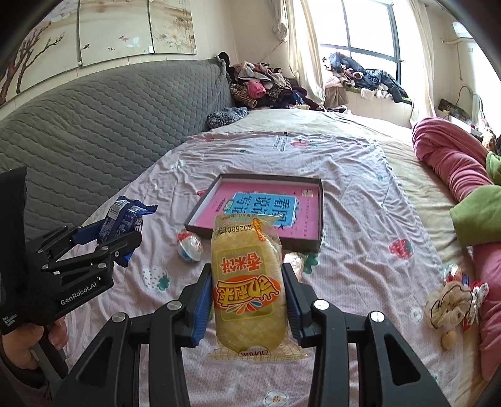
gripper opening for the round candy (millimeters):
50
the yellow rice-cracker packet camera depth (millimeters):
97
